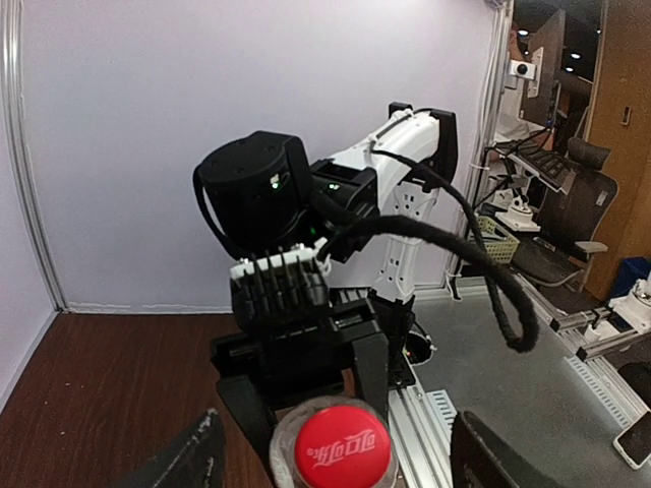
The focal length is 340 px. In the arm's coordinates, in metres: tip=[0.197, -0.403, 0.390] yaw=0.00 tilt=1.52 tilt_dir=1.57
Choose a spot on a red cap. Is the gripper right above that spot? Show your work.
Red cap: pixel (342, 449)
Going straight down, the gripper lands at: (338, 432)
Gap right in the image ~ 0.001 m
Gap up in the image ~ -0.007 m
Image right, in the arm's axes = (cos(yaw), sin(yaw)) = (cos(0.00), sin(0.00)) = (1.000, 0.000)
Image up, in the arm's axes = (-sin(yaw), cos(yaw)) = (0.000, 1.000)
Move = gap right * image right + gap up * image up = 0.001 * (1.000, 0.000) + (-0.007) * (0.000, 1.000) = (0.001, -0.007) m
New position = tip + move = (0.197, -0.403) + (0.001, -0.007) = (0.198, -0.410) m
Length of the move = sqrt(0.001**2 + (-0.007)**2) = 0.007 m
Lined up (within 0.02 m)? 0.007 < 0.02, so yes
